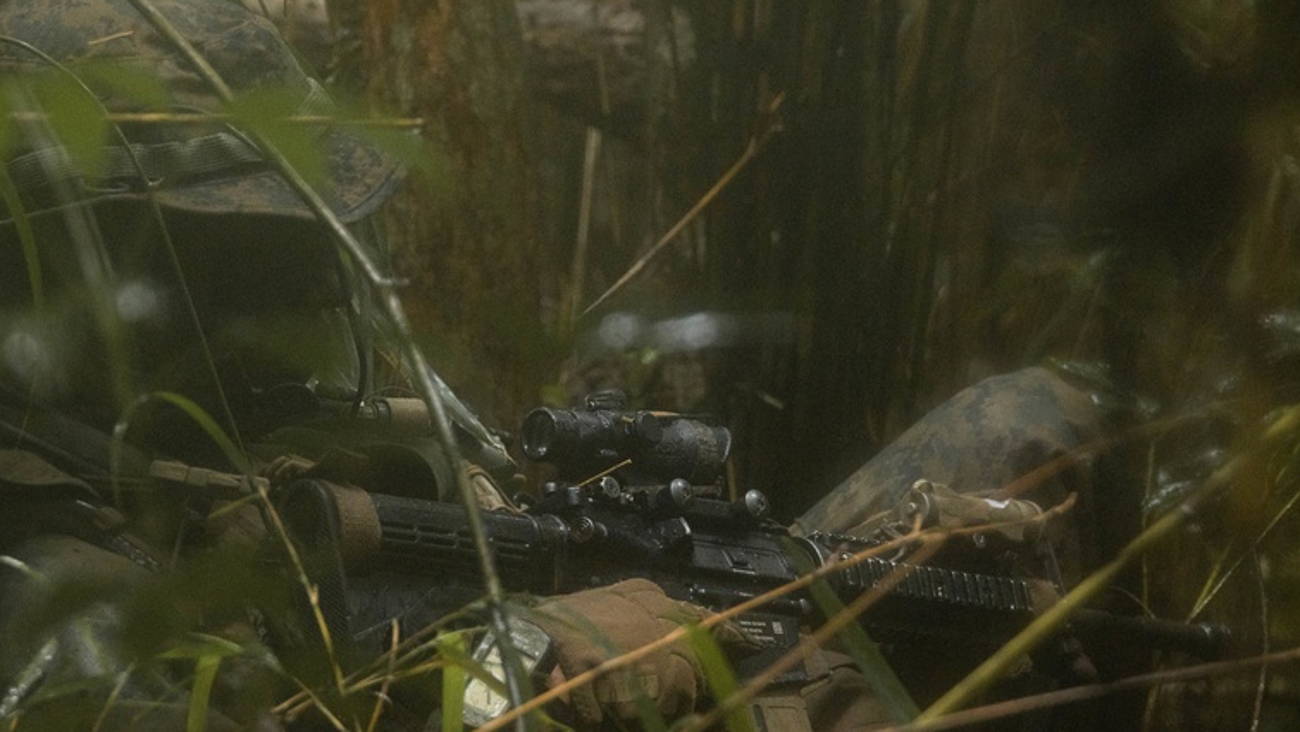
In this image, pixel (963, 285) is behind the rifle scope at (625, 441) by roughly 0.49 m.
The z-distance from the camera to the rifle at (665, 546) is 1.63 m.
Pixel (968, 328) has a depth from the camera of 2.16 m.
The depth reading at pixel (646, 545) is 1.63 m.
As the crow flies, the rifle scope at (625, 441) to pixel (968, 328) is 0.64 m.
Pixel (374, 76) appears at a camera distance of 2.18 m.
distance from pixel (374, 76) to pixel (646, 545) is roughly 0.75 m
